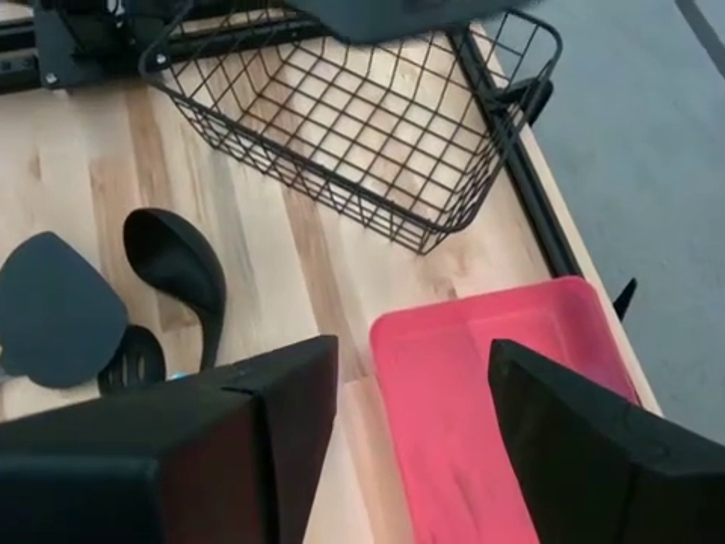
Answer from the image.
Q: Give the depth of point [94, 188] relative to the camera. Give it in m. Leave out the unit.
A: 0.470
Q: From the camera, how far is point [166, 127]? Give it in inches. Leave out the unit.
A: 19.6
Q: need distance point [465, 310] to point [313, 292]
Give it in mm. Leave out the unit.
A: 137
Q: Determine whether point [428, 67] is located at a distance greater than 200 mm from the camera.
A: yes
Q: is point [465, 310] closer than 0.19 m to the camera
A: no
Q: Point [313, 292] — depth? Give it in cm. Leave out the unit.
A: 44.7
